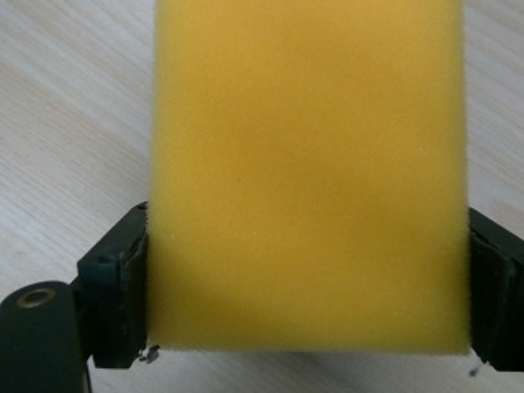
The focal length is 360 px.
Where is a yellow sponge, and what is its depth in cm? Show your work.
Position in the image: (308, 195)
Endpoints: (153, 176), (464, 176)
Span in pixels = 464 − 153 = 311 px
Physical span ≈ 6.7 cm
Depth = focal length × physical span / span in pixels = 360 × 6.7 / 311 = 7.8 cm
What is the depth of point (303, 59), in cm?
7.6
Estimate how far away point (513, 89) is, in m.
0.154
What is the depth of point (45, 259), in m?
0.135
